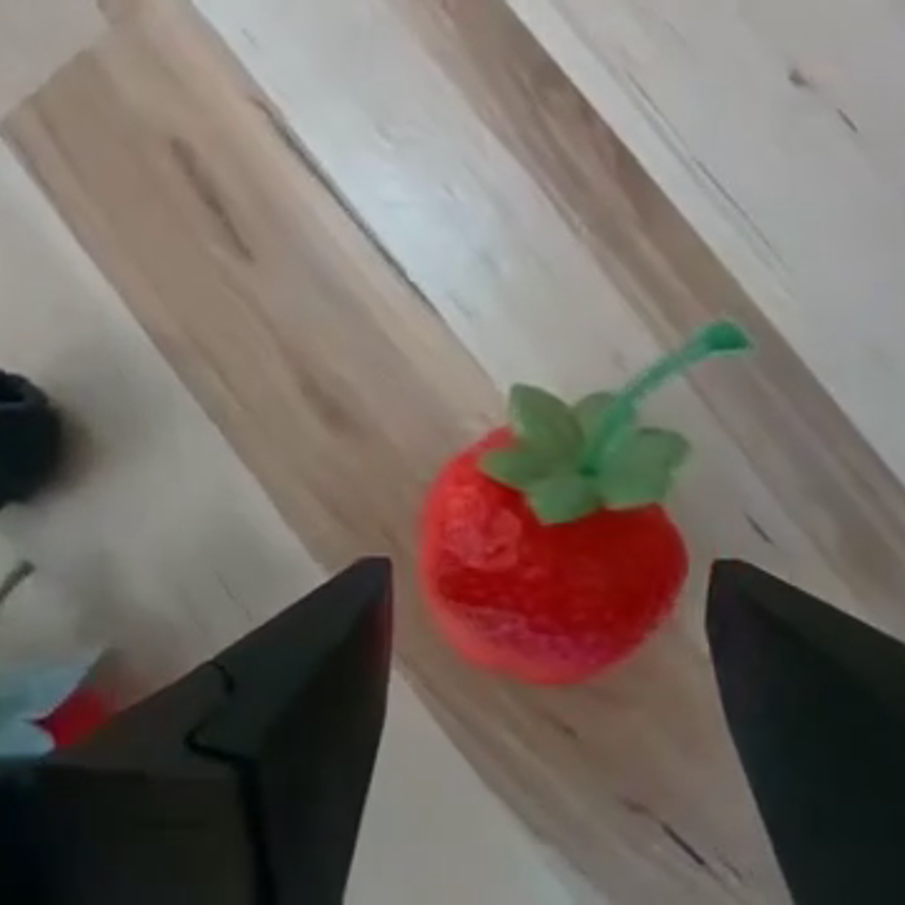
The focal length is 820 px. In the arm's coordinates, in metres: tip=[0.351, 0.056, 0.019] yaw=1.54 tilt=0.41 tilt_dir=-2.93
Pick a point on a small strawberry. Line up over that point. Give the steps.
Small strawberry: at (551, 544)
Spot straight below the gripper: (569, 603)
Error right in the picture ≈ -0.002 m
Error up in the picture ≈ 0.008 m
Picture right, in the arm's axes = (cos(yaw), sin(yaw)) = (cos(1.54), sin(1.54)) = (0.031, 1.000)
Picture up, in the arm's axes = (-sin(yaw), cos(yaw)) = (-1.000, 0.031)
Move = error right · picture right + error up · picture up = -0.002 · (0.031, 1.000) + 0.008 · (-1.000, 0.031) = (-0.008, -0.002) m
Target = tip + move = (0.351, 0.056) + (-0.008, -0.002) = (0.343, 0.054) m
Length of the move = √((-0.008)² + (-0.002)²) = 0.008 m
Lined up before the move (within 0.02 m)? 0.008 < 0.02, so yes
